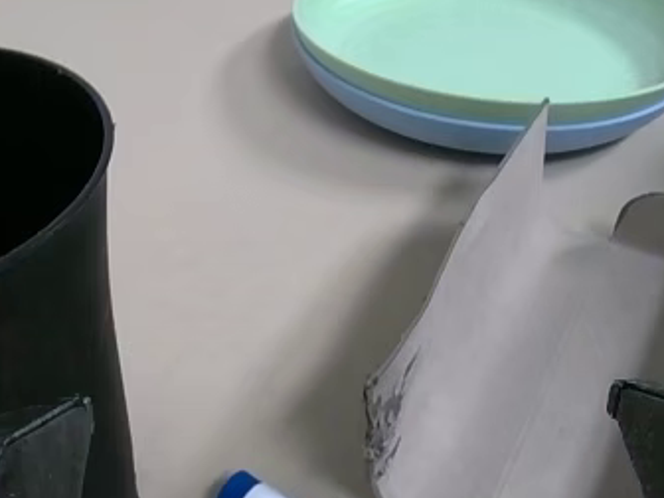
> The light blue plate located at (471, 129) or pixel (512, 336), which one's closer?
Pixel (512, 336)
